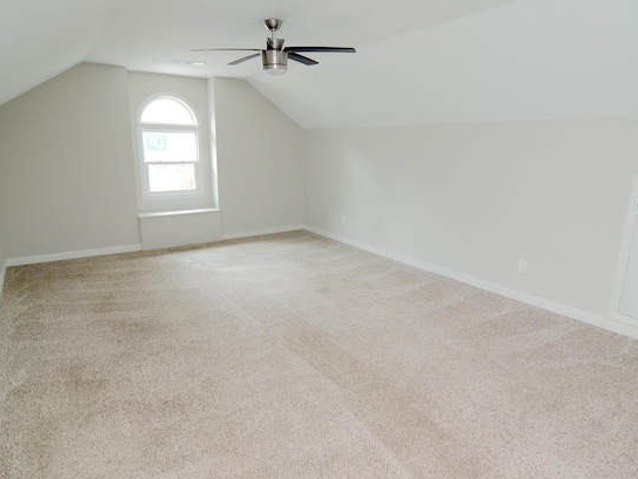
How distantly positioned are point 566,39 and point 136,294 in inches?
163

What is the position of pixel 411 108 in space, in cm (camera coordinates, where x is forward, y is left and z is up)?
(436, -102, 145)

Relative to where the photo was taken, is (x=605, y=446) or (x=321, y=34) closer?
(x=605, y=446)

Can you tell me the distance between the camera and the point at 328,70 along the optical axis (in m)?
4.41

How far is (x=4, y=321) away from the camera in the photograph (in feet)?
10.7

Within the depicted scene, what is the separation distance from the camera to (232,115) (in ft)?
19.2

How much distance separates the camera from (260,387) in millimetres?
2478

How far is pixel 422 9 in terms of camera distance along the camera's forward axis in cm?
271

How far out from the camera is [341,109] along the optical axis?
17.0 feet

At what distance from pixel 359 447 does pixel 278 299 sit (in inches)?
79.8

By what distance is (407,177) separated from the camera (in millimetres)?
4864

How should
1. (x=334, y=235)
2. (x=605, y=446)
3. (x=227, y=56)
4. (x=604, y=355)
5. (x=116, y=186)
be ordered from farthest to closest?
1. (x=334, y=235)
2. (x=116, y=186)
3. (x=227, y=56)
4. (x=604, y=355)
5. (x=605, y=446)

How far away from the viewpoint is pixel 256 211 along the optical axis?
637cm

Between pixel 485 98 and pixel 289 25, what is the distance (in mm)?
1848

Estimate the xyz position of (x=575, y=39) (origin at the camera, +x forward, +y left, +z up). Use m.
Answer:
(2.56, -1.65, 1.29)

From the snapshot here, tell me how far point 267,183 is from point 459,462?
5110 mm

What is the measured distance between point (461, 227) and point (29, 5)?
3.96 m

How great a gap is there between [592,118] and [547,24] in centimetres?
105

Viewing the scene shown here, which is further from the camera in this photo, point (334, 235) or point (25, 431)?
point (334, 235)

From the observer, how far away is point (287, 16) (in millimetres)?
2938

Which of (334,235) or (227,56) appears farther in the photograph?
(334,235)

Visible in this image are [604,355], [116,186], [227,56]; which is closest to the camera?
[604,355]

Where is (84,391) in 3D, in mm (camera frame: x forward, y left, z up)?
(2397, 1441, -936)
